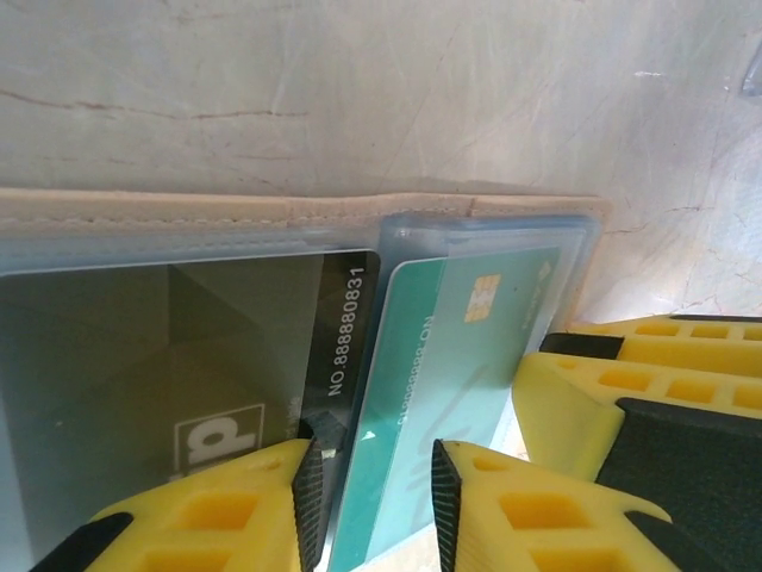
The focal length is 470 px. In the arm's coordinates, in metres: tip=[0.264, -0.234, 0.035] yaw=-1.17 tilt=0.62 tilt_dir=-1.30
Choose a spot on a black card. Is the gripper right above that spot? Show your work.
Black card: at (343, 340)
Going straight down, the gripper lands at: (358, 441)
Error right in the image ≈ -0.002 m
Error up in the image ≈ 0.027 m
Image right, in the arm's axes = (cos(yaw), sin(yaw)) = (cos(-1.17), sin(-1.17)) = (0.390, -0.921)
Image up, in the arm's axes = (-sin(yaw), cos(yaw)) = (0.921, 0.390)
Move = error right × image right + error up × image up = -0.002 × (0.390, -0.921) + 0.027 × (0.921, 0.390) = (0.024, 0.012) m
Goal = tip + move = (0.264, -0.234) + (0.024, 0.012) = (0.288, -0.222) m
Distance to move = √(0.024² + 0.012²) = 0.027 m
Lined up (within 0.02 m)? 0.027 ≥ 0.02, so no
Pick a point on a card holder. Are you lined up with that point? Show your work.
Card holder: at (180, 215)
Going straight down, the gripper lands at: (358, 441)
Error right in the image ≈ -0.022 m
Error up in the image ≈ 0.053 m
Image right, in the arm's axes = (cos(yaw), sin(yaw)) = (cos(-1.17), sin(-1.17)) = (0.390, -0.921)
Image up, in the arm's axes = (-sin(yaw), cos(yaw)) = (0.921, 0.390)
Move = error right × image right + error up × image up = -0.022 × (0.390, -0.921) + 0.053 × (0.921, 0.390) = (0.040, 0.041) m
Goal = tip + move = (0.264, -0.234) + (0.040, 0.041) = (0.304, -0.193) m
Distance to move = √(0.040² + 0.041²) = 0.057 m
Lined up (within 0.02 m)? 0.057 ≥ 0.02, so no
